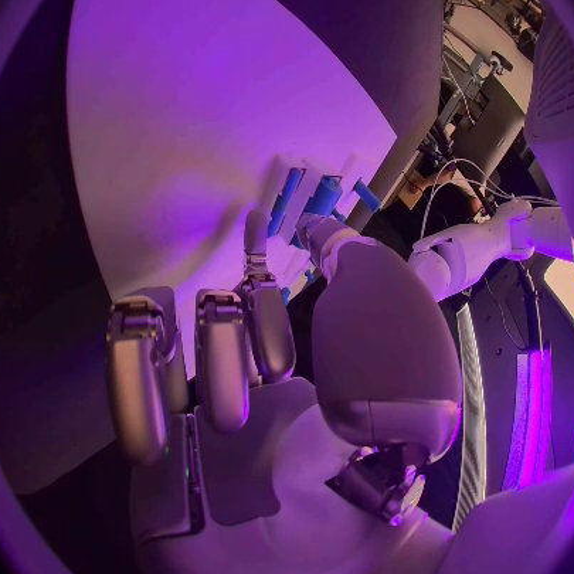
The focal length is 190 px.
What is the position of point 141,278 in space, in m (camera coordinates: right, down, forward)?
(-0.086, -0.003, 0.094)

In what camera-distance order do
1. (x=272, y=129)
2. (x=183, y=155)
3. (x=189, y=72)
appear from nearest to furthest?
(x=189, y=72) → (x=183, y=155) → (x=272, y=129)

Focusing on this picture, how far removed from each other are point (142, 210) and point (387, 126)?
0.939ft

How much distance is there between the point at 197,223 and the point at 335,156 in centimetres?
13.6

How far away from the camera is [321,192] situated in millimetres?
144

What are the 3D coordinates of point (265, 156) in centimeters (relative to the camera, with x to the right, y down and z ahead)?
(-1.4, -6.5, 10.8)

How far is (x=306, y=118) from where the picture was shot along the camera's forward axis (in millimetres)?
107

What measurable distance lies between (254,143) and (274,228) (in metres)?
0.07

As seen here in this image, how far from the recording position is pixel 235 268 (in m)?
0.18

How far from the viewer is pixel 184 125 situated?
6.1 cm

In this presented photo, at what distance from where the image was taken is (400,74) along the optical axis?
0.451 ft

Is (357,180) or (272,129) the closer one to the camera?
(272,129)

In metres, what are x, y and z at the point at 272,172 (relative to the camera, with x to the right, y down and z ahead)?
(-0.010, -0.063, 0.121)

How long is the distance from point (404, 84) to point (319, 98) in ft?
0.57

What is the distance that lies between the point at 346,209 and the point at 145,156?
294 millimetres

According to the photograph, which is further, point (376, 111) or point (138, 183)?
point (376, 111)

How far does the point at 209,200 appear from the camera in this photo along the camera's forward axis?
99 millimetres

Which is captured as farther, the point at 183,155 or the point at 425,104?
the point at 425,104

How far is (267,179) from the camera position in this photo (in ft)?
0.40

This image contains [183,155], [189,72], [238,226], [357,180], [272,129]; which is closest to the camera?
[189,72]

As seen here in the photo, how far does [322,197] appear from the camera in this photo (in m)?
0.15

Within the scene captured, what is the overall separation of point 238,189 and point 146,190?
0.06m

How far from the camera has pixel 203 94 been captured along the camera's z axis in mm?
57
